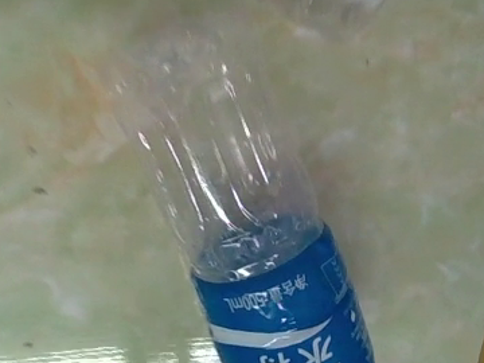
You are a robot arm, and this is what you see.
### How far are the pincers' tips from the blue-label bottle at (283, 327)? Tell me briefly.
Around 109 mm, I'd say.

